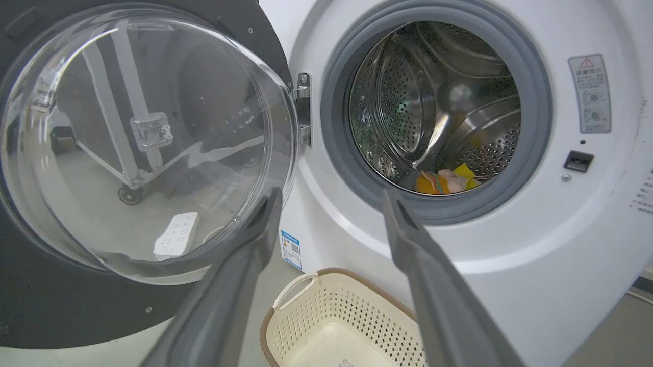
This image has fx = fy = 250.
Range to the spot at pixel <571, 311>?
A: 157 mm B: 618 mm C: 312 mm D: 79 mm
C

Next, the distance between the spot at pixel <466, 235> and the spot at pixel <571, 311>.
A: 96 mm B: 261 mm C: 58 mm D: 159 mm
D

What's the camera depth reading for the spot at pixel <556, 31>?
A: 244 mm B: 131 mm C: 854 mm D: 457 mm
A

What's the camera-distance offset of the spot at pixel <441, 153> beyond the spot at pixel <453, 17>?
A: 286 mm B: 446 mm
B

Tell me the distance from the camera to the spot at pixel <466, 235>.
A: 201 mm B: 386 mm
B

